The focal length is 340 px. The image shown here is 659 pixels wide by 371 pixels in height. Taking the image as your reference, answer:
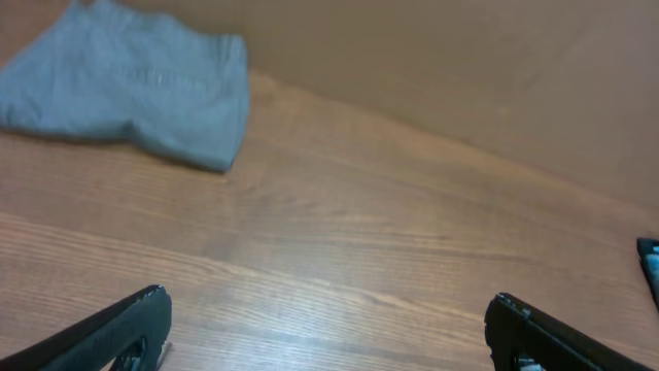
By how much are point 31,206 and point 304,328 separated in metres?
0.340

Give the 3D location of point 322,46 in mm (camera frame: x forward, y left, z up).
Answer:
(566, 14, 237)

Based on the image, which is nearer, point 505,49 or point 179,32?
point 179,32

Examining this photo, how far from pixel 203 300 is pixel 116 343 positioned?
338mm

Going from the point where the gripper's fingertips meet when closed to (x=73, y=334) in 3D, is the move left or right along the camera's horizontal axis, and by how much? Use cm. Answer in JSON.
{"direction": "left", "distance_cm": 4.9}

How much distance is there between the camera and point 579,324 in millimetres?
557

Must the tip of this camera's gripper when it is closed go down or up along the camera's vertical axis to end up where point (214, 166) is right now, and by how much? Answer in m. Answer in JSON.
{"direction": "up", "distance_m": 0.061}

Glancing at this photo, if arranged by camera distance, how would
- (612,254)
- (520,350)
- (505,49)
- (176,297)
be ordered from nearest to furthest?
(520,350) → (176,297) → (505,49) → (612,254)

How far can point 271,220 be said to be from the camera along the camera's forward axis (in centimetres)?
46.7

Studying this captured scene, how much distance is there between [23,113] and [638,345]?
3.230ft

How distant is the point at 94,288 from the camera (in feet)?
1.151

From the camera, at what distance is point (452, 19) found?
0.511m

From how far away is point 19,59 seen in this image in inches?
16.58

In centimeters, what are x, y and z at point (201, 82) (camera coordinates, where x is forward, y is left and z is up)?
(49.5, 19.3, 15.4)

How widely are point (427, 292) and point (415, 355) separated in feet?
0.302

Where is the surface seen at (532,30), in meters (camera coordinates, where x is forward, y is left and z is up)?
(0.517, -0.315, 0.244)

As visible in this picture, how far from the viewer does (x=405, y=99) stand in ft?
2.125

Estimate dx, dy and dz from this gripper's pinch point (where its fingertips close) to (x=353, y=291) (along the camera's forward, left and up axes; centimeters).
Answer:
(35.5, -3.2, -10.7)

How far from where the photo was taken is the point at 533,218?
2.189 feet

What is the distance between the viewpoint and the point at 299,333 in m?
0.397

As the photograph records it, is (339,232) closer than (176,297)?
No

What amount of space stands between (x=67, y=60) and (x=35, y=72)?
0.039 meters

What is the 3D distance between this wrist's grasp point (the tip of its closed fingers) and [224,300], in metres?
0.333

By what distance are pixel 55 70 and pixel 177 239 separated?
26.6cm

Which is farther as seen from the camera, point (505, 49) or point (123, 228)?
point (505, 49)

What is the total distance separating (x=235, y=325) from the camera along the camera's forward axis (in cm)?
37.8

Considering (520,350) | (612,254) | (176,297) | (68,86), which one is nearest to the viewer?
(520,350)
